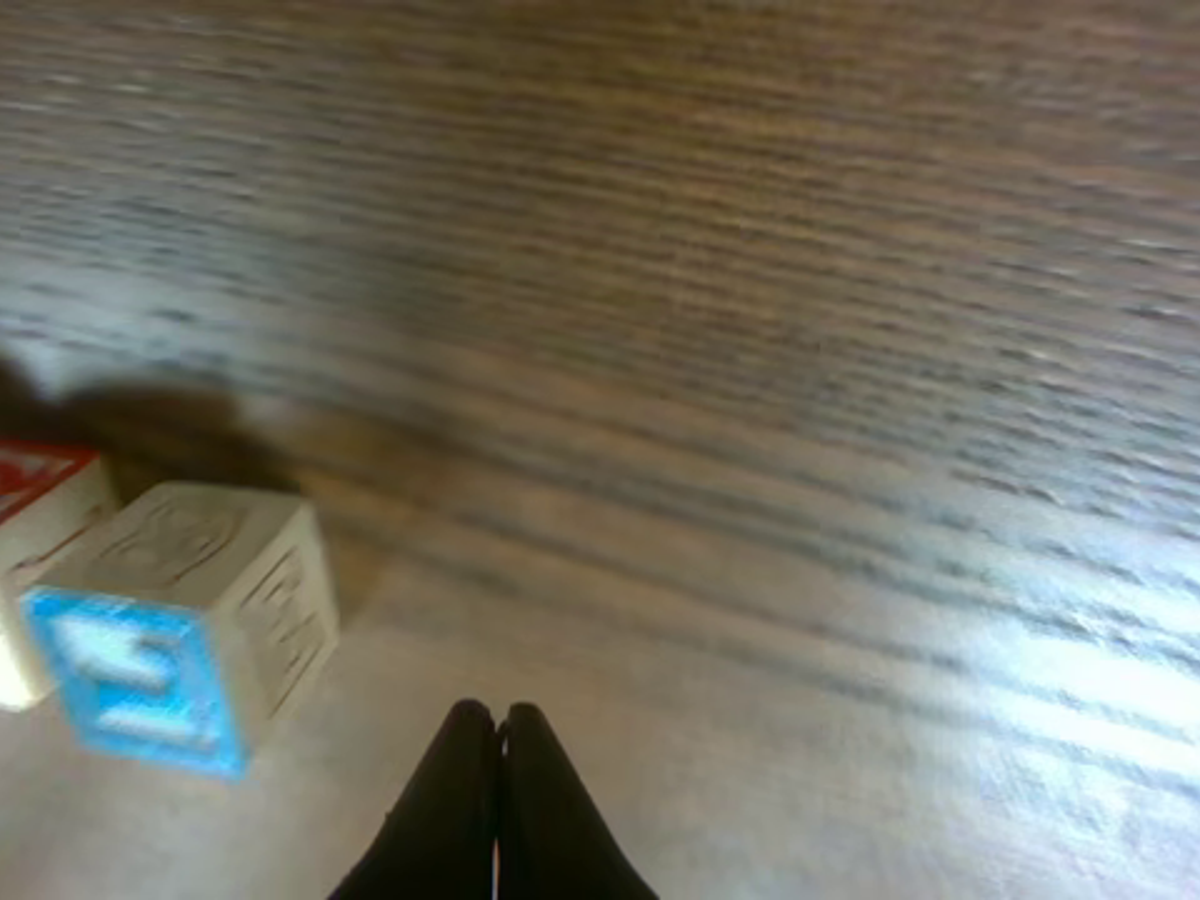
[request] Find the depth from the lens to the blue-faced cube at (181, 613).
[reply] 10.7cm
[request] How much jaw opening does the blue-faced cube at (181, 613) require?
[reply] 4.7cm
